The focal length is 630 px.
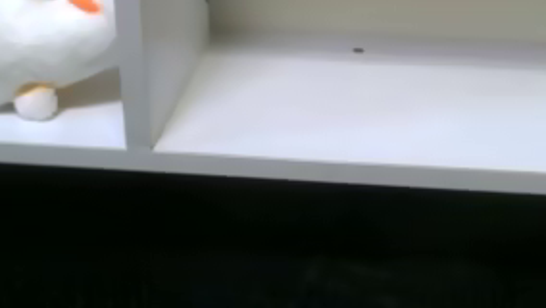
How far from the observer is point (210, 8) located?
0.45 metres

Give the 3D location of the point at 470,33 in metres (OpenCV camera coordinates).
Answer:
(0.141, -0.086, 0.445)

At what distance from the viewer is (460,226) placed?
0.40m

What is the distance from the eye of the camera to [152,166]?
0.32 meters

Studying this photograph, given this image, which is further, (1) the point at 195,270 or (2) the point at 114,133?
(1) the point at 195,270

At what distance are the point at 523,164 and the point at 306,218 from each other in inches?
5.98

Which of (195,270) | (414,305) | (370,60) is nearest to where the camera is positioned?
(414,305)

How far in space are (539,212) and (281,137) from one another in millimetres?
201

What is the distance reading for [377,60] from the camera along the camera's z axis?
41.7 centimetres

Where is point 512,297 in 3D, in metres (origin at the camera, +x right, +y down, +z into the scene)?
(0.134, 0.080, 0.350)

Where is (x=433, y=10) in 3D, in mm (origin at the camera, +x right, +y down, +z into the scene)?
(113, -101, 440)

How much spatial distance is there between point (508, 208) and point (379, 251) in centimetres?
10.2

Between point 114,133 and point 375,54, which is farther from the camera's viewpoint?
point 375,54

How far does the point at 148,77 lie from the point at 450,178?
0.15 metres

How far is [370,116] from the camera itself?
346 millimetres

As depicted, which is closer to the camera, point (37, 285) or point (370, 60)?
point (37, 285)

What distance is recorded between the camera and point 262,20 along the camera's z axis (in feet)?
1.49

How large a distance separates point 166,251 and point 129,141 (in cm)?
9.7

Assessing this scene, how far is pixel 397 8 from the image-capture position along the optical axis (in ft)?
1.45

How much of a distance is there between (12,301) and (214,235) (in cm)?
12.1

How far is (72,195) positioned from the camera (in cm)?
43.8

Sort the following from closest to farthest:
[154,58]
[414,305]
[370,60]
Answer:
[154,58] < [414,305] < [370,60]

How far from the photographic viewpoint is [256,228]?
404mm
